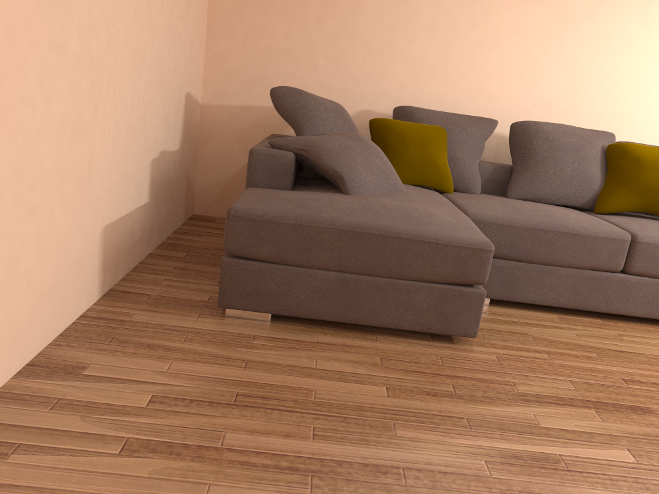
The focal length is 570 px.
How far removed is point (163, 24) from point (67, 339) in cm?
190

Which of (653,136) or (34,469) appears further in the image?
(653,136)

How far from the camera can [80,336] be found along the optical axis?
7.76ft

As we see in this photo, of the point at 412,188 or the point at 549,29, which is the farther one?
the point at 549,29

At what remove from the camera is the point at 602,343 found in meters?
3.08

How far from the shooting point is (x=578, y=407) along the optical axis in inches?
91.9

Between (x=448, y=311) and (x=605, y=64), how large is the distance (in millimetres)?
2906

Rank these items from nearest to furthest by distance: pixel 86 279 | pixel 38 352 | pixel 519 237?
pixel 38 352 < pixel 86 279 < pixel 519 237

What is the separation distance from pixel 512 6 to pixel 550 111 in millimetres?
857

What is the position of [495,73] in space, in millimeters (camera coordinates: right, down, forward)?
(1299, -1354, 4457)

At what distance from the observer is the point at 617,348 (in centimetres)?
303

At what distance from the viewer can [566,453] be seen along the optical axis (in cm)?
200

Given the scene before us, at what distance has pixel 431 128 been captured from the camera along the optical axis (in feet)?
13.3

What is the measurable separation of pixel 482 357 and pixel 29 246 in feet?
6.48

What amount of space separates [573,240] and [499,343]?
0.86 metres

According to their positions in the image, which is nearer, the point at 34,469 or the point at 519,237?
the point at 34,469

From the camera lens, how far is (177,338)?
8.11 feet

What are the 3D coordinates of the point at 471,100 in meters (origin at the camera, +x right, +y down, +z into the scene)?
(1.12, -1.16, 4.51)

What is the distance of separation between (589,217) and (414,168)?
1152 millimetres

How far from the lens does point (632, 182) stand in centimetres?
379

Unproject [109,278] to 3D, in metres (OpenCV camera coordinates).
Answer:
(-1.11, 0.16, 2.88)

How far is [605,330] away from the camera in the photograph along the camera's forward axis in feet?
10.7

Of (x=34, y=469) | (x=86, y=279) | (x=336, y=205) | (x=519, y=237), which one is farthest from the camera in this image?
(x=519, y=237)
